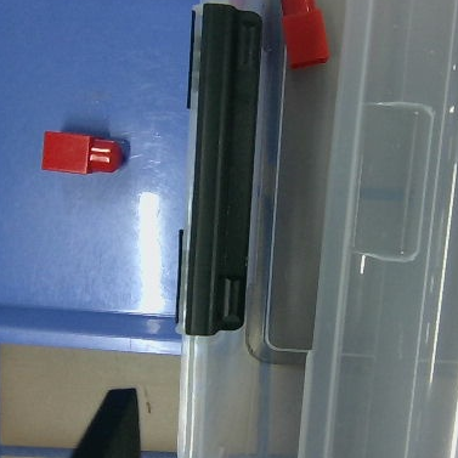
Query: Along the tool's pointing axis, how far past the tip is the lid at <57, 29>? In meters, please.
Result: Around 0.325 m forward.
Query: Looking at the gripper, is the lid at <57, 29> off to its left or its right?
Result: I'm going with left.
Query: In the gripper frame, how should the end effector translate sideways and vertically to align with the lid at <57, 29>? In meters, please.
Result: Move 0.190 m left and 0.158 m up.
